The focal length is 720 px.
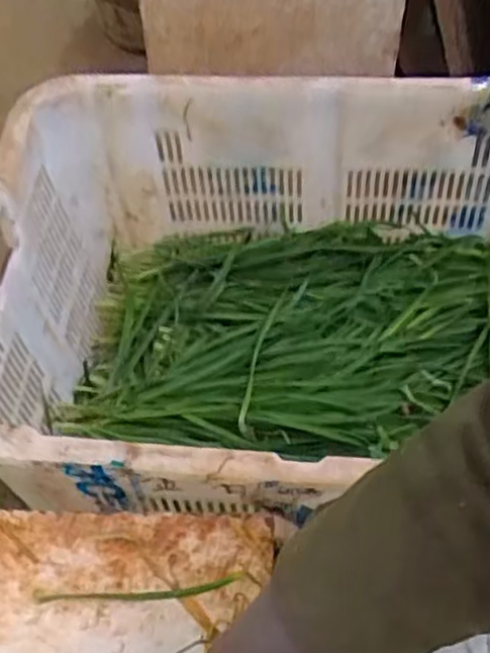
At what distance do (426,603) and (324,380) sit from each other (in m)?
0.457

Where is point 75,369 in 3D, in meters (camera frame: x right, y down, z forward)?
(-0.205, 0.056, 0.888)

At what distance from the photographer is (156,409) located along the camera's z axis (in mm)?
797

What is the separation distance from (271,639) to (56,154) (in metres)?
0.635

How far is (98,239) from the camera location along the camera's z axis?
0.938 meters

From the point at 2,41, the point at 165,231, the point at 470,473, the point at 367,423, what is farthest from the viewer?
the point at 2,41

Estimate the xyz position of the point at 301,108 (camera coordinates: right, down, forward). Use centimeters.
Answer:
(6.1, -22.3, 81.0)

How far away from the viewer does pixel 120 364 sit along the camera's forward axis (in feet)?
2.992

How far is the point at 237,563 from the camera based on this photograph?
52.9 centimetres

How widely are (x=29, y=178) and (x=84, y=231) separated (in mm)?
130

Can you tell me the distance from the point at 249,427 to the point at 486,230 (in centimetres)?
37.8

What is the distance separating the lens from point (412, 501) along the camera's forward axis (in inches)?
12.90

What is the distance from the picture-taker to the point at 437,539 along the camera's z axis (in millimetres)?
322

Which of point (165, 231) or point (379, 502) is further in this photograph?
point (165, 231)

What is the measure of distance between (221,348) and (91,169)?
0.250m

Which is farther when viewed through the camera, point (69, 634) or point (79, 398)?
point (79, 398)

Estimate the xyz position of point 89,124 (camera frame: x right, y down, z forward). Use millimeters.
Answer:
(-167, -211, 839)

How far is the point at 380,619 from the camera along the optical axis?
1.093 ft

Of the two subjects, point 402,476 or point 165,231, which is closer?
point 402,476

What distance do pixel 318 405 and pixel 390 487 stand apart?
430 millimetres

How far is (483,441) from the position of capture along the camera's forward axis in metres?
0.319

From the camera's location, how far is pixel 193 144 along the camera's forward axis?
857mm

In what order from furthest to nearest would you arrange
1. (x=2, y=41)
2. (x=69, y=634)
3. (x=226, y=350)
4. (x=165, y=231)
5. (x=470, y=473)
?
(x=2, y=41), (x=165, y=231), (x=226, y=350), (x=69, y=634), (x=470, y=473)
